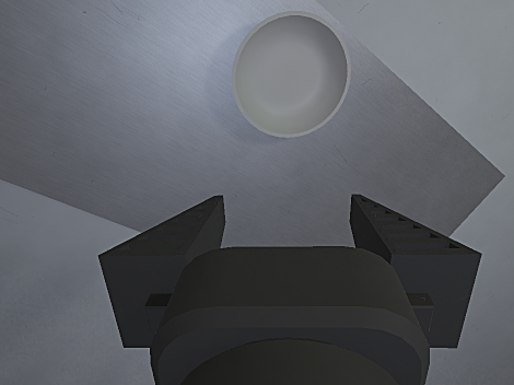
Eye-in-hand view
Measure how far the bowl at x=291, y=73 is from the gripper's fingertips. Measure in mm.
I estimate 141 millimetres.

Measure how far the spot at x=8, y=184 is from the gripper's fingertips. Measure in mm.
I estimate 228 millimetres.

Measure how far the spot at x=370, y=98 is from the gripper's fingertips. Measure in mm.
I estimate 176 millimetres.

